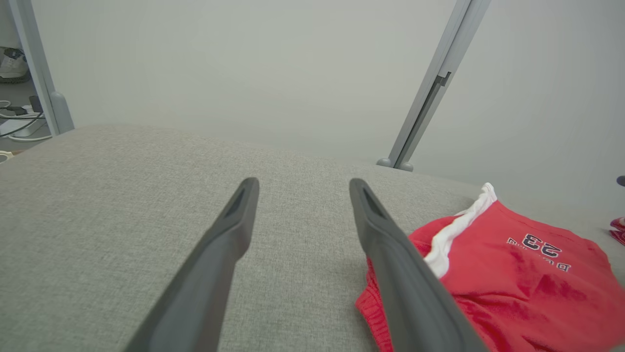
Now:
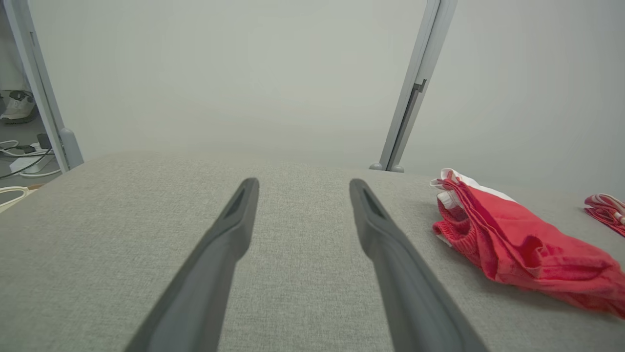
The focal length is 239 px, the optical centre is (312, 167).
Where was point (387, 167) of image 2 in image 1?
[396, 163]
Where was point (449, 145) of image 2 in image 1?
[465, 146]
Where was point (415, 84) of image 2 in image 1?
[438, 76]
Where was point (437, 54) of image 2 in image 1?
[466, 45]
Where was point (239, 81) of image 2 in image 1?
[245, 55]
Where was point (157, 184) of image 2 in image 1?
[143, 164]
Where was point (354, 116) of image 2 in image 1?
[368, 105]
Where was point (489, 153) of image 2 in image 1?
[505, 158]
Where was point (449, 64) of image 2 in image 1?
[478, 57]
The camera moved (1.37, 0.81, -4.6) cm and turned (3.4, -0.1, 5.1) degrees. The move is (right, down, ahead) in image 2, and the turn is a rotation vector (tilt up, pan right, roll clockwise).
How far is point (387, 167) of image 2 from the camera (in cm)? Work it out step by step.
Same point in image 1: (396, 163)
Lens distortion: small
With the camera's turn undone = (396, 163) rotated by (-3.4, 0.1, -5.1) degrees = (396, 170)
Parallax in x = 396 - 387 = 9 px, too small to triangulate
Estimated depth ≈ 78.2 cm
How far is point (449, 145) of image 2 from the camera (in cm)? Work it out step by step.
Same point in image 1: (465, 146)
Lens distortion: small
With the camera's turn undone = (465, 146) rotated by (-3.4, 0.1, -5.1) degrees = (463, 147)
Parallax in x = 463 - 449 = 14 px
Pixels from centre = 463 - 312 = 151 px
Depth = (focal length × move right - pixels from centre × move ahead) / parallax = (239 × 1.37 - 151 × (-4.6)) / 14 = (327.43 - (-694.6)) / 14 = 1022.03 / 14 = 73.0 cm
